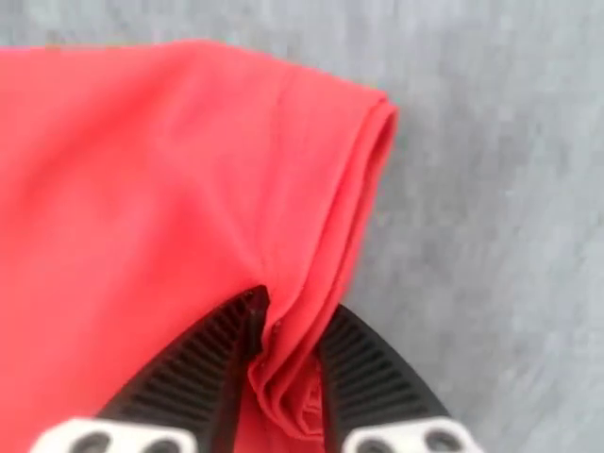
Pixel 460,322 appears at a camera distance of one hundred fifty-nine millimetres.
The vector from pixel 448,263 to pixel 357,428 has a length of eighty-eight millimetres.
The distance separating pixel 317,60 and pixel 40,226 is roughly eighty-nine millimetres.
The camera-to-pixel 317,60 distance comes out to one hundred twenty-seven millimetres.
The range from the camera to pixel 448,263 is one hundred fifty-three millimetres.
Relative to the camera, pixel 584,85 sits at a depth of one hundred fifty-five millimetres.
